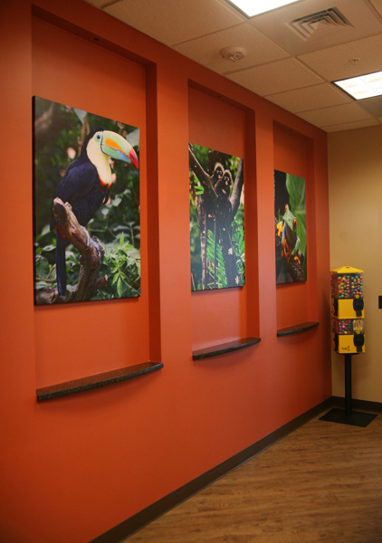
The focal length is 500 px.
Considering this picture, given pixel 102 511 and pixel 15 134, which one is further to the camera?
pixel 102 511

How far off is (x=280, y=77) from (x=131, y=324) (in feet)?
7.52

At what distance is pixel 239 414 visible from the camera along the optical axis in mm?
4031

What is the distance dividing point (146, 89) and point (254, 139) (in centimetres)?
133

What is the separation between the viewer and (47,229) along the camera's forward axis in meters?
2.59

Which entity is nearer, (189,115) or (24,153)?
(24,153)

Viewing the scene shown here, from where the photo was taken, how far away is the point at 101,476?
279 cm

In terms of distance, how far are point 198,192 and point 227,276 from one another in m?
0.75

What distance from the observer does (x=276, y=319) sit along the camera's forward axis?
183 inches

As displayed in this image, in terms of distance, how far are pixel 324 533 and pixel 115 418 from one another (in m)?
1.45

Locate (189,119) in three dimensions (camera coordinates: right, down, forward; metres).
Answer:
(-0.01, -1.15, 3.73)

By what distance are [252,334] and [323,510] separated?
152cm

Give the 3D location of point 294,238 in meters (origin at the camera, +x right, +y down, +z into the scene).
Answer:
(1.06, -0.34, 5.07)

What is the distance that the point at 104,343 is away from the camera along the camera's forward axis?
9.74 ft

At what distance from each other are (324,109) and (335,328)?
2.22 m

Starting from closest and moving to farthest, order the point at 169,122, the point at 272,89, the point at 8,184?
the point at 8,184, the point at 169,122, the point at 272,89

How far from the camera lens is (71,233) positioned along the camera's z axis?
2727 mm

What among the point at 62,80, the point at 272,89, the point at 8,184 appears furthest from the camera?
the point at 272,89

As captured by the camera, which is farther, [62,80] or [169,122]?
[169,122]

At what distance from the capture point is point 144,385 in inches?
121

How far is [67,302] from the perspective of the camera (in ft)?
8.92

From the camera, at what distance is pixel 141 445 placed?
3066 mm

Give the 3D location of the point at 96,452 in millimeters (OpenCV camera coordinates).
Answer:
(-527, 1011, 2766)
